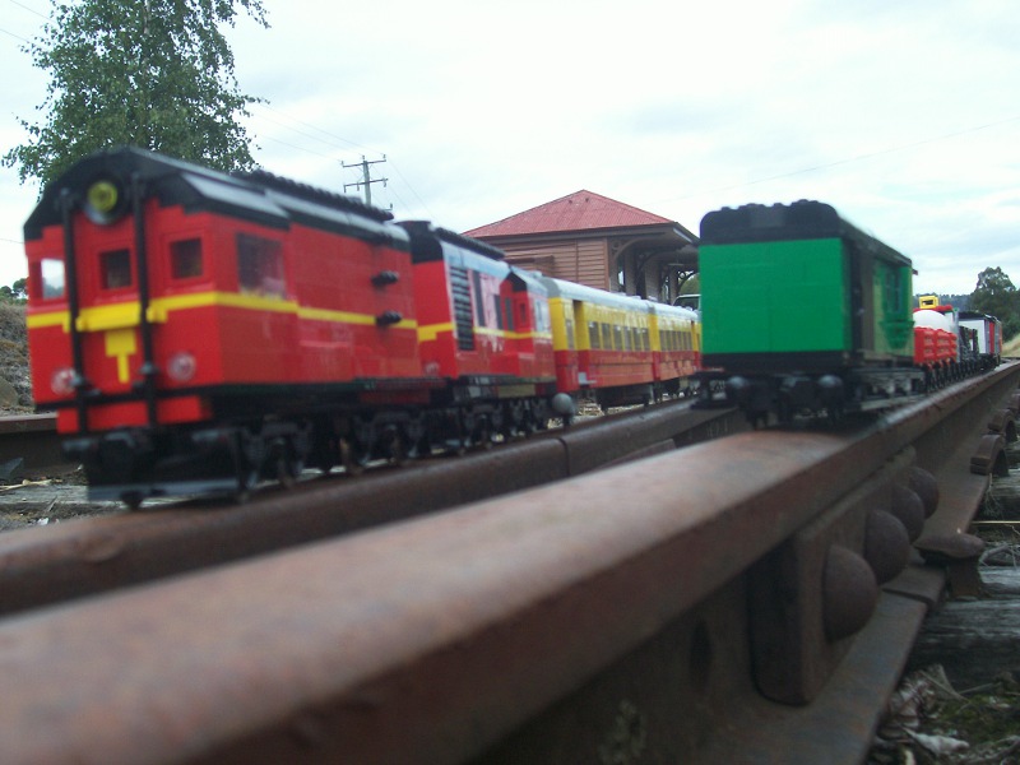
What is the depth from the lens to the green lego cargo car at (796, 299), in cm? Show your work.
Edges: (803, 199), (803, 420)
True span across the view: about 11.2 cm
Span in pixels = 420 - 199 = 221 px
Focal length: about 1240 px
Distance = focal length * true span / span in pixels = 1240 * 11.2 / 221 = 62.8 cm
